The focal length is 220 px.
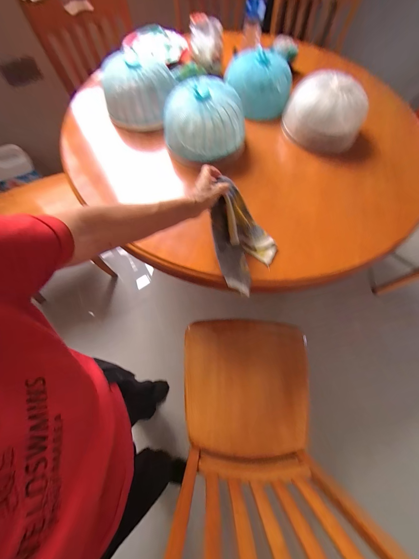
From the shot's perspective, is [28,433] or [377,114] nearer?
[28,433]

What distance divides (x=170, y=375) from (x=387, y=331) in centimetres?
150.2

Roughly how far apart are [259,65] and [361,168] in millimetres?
464

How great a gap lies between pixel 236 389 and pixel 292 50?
130.3 centimetres

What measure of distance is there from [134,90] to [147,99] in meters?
0.054

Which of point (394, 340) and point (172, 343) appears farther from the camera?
point (394, 340)

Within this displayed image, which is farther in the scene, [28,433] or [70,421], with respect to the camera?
[70,421]

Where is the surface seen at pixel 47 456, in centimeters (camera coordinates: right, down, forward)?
(-15.3, 16.7, 20.8)

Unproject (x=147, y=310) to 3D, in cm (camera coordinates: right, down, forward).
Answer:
(-39.6, 20.0, 142.0)

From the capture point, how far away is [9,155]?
4.158ft

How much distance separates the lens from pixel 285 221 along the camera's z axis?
2.049ft

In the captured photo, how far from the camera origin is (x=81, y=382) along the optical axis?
28.1 cm

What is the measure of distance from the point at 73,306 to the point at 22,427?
1295mm

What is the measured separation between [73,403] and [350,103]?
91.8cm

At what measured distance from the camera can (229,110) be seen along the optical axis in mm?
592

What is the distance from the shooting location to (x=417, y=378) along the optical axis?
139.8 centimetres

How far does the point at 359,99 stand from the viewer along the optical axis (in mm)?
613

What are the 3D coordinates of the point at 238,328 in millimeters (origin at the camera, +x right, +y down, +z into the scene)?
(106, 179, 800)

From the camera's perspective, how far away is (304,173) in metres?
0.681

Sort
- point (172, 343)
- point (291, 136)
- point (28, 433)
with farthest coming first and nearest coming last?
point (172, 343) > point (291, 136) > point (28, 433)

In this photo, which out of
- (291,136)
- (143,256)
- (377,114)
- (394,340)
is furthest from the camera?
(394,340)

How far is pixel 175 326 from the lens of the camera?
4.536 ft

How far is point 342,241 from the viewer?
0.599 metres
